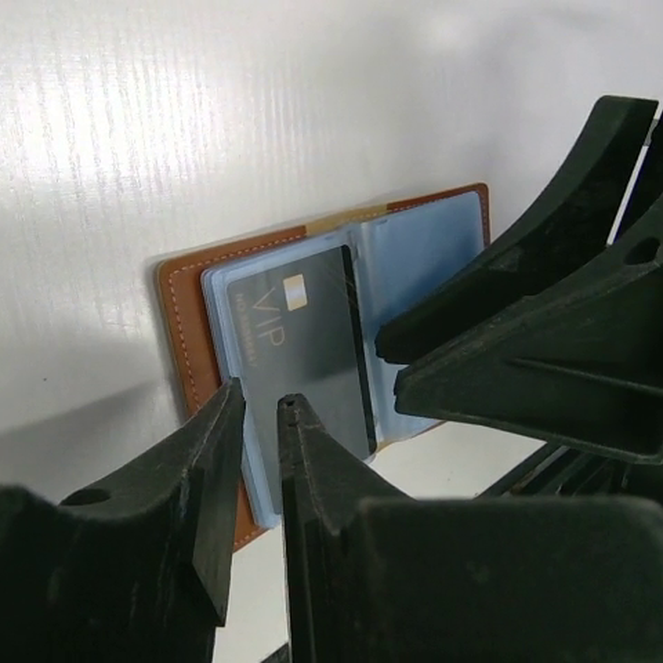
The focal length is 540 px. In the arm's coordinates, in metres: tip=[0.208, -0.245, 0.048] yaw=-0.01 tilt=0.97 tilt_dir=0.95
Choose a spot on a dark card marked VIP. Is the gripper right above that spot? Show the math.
Dark card marked VIP: pixel (300, 346)
Spot straight below the gripper: (203, 387)
Offset right in the picture ≈ 0.034 m
Offset up in the picture ≈ 0.010 m
Picture right, in the arm's axes = (cos(yaw), sin(yaw)) = (cos(-0.01), sin(-0.01)) = (1.000, -0.010)
Picture up, in the arm's axes = (-sin(yaw), cos(yaw)) = (0.010, 1.000)
Move = offset right * picture right + offset up * picture up = 0.034 * (1.000, -0.010) + 0.010 * (0.010, 1.000) = (0.034, 0.010) m
Target = tip + move = (0.208, -0.245) + (0.034, 0.010) = (0.242, -0.235) m
Length of the move = sqrt(0.034^2 + 0.010^2) = 0.035 m
Lined up (within 0.02 m)? 0.035 >= 0.02, so no
